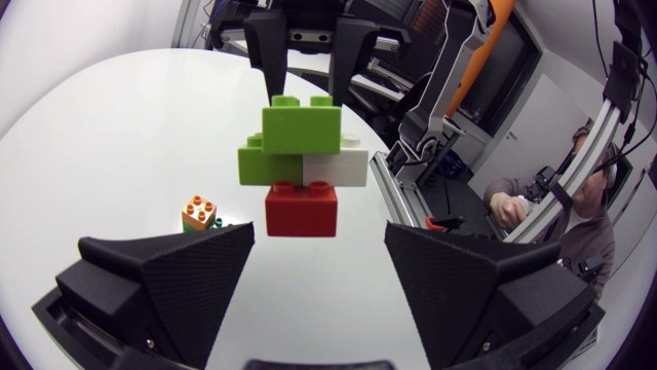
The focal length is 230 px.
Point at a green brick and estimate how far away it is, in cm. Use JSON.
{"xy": [300, 127], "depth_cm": 9.5}
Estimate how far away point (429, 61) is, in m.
1.768
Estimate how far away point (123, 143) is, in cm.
28.8
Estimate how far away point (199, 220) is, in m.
0.228
